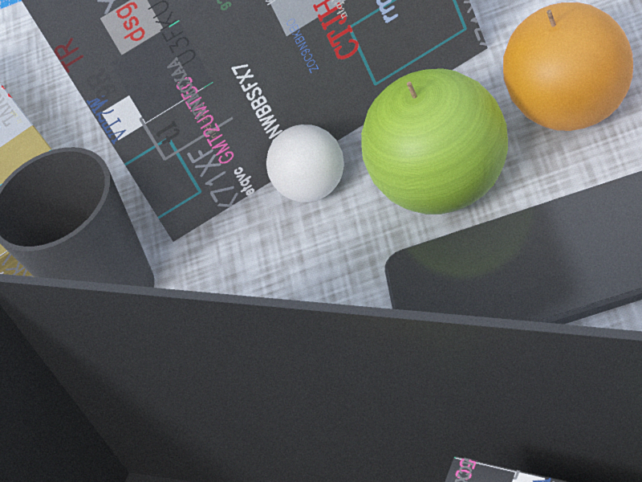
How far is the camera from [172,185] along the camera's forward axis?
3.437 ft

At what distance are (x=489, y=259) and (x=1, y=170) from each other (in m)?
0.31

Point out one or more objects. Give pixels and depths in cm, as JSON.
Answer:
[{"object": "ball", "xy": [305, 163], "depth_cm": 102.6}]

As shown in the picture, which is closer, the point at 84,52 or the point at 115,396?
the point at 115,396

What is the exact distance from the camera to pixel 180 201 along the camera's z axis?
3.469 feet

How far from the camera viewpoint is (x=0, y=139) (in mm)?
1122

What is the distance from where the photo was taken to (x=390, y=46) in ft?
3.46

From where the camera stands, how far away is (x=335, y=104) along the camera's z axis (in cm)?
106.2

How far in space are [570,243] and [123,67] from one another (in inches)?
9.75

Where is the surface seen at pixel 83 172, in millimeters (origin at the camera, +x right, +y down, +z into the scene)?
(-129, -37, 1031)

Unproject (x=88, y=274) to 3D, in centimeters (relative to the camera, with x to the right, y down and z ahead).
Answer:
(-12.3, 1.8, 100.7)

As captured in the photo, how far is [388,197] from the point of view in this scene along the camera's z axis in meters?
1.00

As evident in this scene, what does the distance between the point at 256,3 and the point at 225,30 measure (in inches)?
0.85

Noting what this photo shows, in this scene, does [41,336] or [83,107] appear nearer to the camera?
[41,336]

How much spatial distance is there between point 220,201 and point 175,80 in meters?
0.09

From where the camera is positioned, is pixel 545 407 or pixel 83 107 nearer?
pixel 545 407

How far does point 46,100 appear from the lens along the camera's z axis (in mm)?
1189

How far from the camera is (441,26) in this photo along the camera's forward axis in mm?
1061
